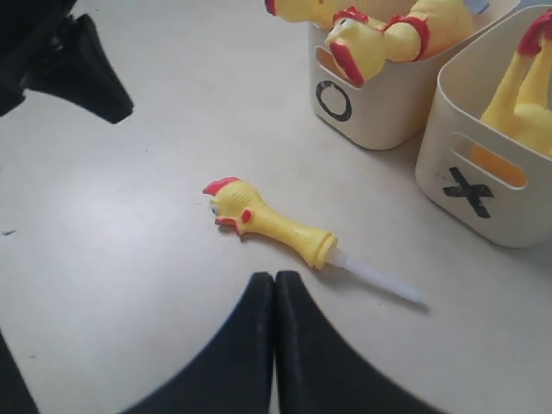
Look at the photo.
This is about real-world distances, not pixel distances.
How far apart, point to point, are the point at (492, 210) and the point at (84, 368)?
~42.1 cm
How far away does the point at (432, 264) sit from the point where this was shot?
~45.1 cm
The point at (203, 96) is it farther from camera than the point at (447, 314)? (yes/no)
Yes
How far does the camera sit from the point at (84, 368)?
~39.6 cm
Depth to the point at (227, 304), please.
~43.0 cm
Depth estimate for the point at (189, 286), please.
~44.4 cm
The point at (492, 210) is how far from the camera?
~42.9 cm
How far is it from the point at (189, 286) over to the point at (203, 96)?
~30.9 cm
